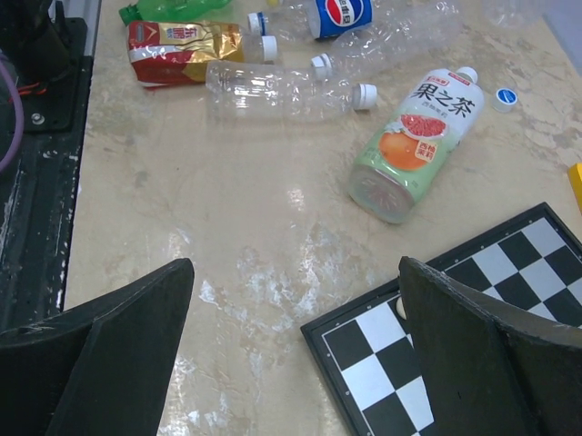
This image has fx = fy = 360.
If the camera turned toward the bottle at (395,170) and badly overshot, from which edge of the view would the bottle at (395,170) leave, right or left?
Left
Suppose this photo were printed on window glass so it reads correctly from indoors. Seen from outdoors, is the bottle at (395,170) to the right or left of the white cap at (269,41)?
Left
Using the usual image convention with the origin at the top-left corner, which has a greater row index: the white cap at (269,41) or the bottle at (395,170)?
The bottle
